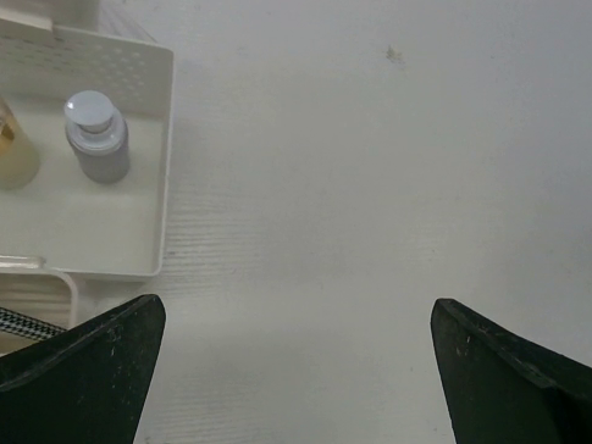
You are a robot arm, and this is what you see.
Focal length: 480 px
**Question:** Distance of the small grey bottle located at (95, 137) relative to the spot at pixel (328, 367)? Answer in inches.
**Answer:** It comes to 8.9 inches.

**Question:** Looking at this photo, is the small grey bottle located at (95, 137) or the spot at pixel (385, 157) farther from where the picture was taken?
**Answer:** The spot at pixel (385, 157) is the farther one.

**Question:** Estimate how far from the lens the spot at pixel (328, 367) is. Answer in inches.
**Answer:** 13.9 inches, roughly.

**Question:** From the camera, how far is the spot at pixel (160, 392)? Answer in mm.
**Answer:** Somewhere near 315 millimetres.

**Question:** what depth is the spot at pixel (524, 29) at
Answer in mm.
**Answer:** That's 466 millimetres.

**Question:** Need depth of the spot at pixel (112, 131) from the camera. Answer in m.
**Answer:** Roughly 0.242 metres from the viewpoint.

